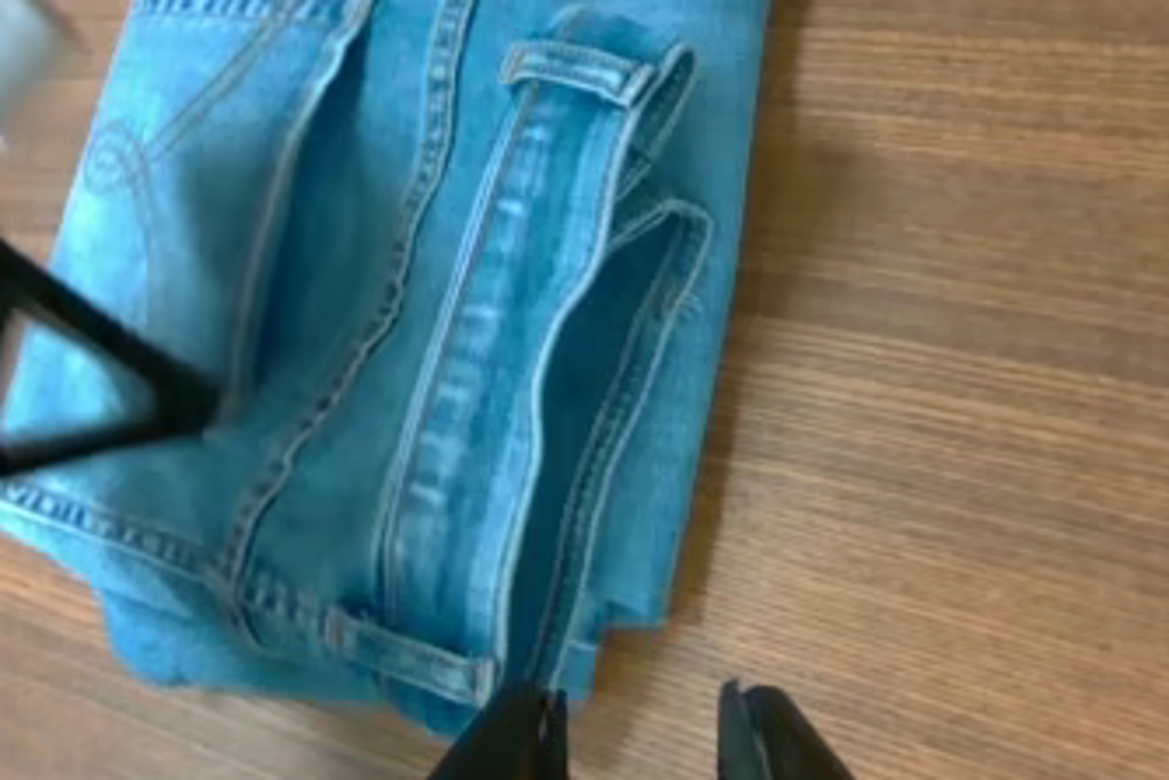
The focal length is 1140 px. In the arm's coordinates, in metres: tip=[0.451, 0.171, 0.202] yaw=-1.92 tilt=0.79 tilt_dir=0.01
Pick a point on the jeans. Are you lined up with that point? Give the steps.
Jeans: pixel (407, 218)
Spot straight below the gripper: (925, 688)
Offset right in the picture ≈ -0.145 m
Offset up in the picture ≈ 0.137 m
Picture right, in the arm's axes = (cos(yaw), sin(yaw)) = (cos(-1.92), sin(-1.92)) = (-0.342, -0.940)
Picture up, in the arm's axes = (-sin(yaw), cos(yaw)) = (0.940, -0.342)
Move = offset right × picture right + offset up × picture up = -0.145 × (-0.342, -0.940) + 0.137 × (0.940, -0.342) = (0.178, 0.089) m
Target = tip + move = (0.451, 0.171) + (0.178, 0.089) = (0.629, 0.260) m
Distance to move = √(0.178² + 0.089²) = 0.199 m
Lined up (within 0.02 m)? 0.199 ≥ 0.02, so no
